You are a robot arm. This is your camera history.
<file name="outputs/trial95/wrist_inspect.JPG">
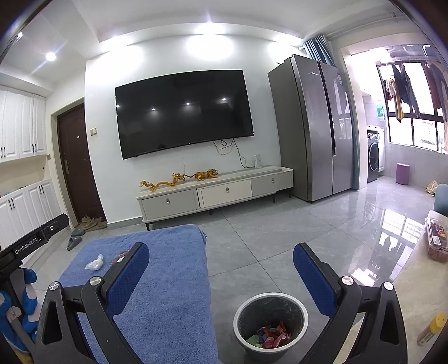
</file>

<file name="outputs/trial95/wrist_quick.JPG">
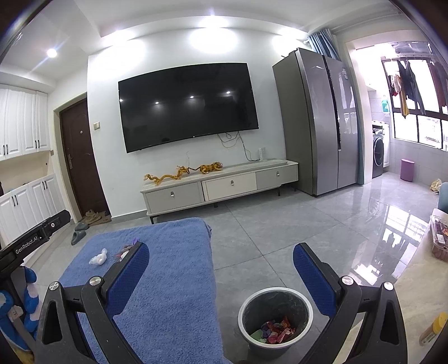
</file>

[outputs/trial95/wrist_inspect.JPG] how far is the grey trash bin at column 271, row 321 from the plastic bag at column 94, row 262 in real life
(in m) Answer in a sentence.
They're about 0.73 meters apart.
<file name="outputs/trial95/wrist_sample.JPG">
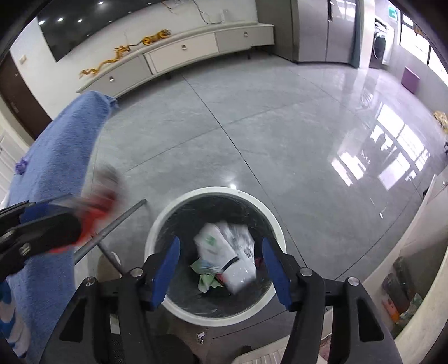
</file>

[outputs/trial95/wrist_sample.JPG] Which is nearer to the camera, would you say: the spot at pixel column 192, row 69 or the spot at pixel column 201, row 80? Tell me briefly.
Going with the spot at pixel column 201, row 80.
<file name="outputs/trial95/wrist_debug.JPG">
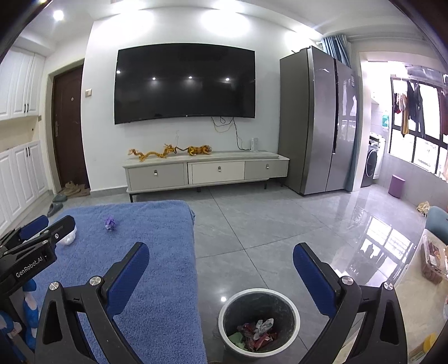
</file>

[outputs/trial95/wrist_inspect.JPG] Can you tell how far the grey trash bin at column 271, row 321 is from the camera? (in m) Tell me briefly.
Roughly 0.55 meters from the viewpoint.
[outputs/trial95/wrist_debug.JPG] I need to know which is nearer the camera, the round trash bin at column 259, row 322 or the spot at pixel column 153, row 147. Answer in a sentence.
The round trash bin at column 259, row 322 is closest.
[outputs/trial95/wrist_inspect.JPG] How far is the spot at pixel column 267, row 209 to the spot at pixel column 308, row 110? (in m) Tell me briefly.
~1.21 meters
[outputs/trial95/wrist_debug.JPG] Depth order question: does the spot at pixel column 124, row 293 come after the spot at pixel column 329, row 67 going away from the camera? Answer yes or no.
No.
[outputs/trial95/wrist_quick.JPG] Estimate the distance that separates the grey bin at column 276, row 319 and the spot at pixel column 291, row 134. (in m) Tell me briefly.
Roughly 2.01 meters in a straight line.
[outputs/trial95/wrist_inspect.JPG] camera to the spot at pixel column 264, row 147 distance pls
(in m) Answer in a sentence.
It's 2.16 meters away.
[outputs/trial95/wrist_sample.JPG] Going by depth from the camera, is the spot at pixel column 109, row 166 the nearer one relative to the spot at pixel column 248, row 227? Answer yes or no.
No.
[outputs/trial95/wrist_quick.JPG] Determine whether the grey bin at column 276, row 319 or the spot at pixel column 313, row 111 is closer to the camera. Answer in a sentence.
The grey bin at column 276, row 319 sits closer.
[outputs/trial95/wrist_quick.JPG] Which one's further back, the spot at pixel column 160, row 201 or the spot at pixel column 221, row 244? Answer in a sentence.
The spot at pixel column 160, row 201 is more distant.
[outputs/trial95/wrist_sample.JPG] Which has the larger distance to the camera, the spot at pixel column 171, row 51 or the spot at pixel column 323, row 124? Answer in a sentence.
The more distant is the spot at pixel column 171, row 51.
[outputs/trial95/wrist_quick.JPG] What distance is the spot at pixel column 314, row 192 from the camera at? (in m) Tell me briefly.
Estimated at 1.79 meters.
